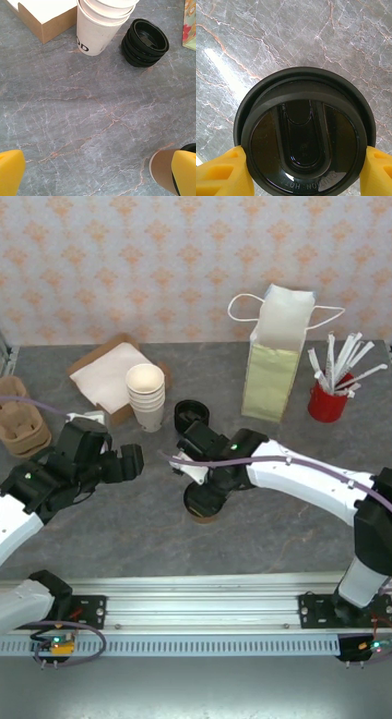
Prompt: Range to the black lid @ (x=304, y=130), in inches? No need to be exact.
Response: Its depth is about 4 inches.

